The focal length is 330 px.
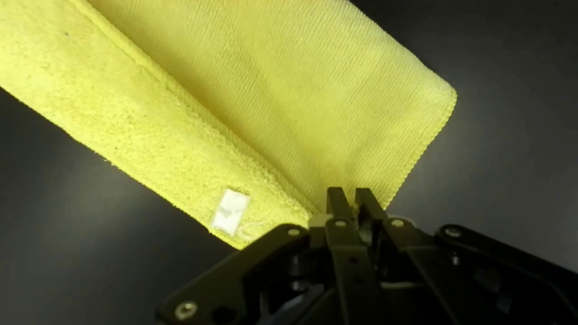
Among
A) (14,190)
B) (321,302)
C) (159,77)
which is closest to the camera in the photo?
(321,302)

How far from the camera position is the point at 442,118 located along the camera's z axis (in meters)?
0.19

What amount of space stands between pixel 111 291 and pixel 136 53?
0.22 metres

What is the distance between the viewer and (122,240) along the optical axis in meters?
0.26

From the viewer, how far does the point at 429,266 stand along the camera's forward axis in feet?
0.31

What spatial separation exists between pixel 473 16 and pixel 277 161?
13.4 centimetres

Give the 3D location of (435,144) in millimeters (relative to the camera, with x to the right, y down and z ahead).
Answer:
(94, -13, 215)

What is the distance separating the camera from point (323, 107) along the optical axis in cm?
19.4

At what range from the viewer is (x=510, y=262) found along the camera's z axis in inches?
4.07

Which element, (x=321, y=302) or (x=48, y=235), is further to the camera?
(x=48, y=235)

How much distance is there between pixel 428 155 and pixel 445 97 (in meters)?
0.04

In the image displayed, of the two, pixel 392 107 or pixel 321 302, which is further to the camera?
pixel 392 107

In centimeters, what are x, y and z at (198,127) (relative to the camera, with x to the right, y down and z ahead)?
(-4.9, -2.0, 17.8)

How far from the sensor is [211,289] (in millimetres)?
91

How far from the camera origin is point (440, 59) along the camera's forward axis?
19.1 centimetres

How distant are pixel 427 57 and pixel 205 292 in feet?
0.57

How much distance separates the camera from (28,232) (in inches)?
10.53

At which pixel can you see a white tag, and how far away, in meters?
(231,211), 0.196 meters
